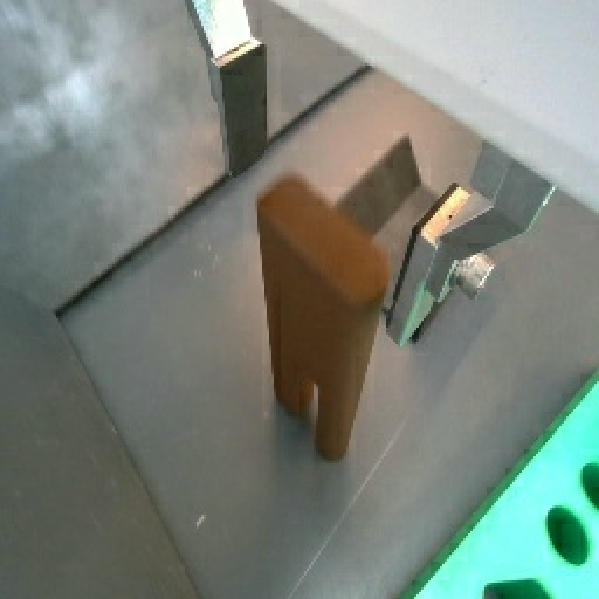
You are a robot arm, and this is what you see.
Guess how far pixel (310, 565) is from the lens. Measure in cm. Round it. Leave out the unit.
23
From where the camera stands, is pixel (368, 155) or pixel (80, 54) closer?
pixel (80, 54)
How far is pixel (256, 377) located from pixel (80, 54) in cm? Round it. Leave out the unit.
26
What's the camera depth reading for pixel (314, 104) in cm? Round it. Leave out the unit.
43
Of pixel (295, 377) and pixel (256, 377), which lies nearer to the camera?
pixel (295, 377)
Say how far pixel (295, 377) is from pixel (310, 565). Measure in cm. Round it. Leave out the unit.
9
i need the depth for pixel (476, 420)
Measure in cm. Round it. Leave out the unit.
27
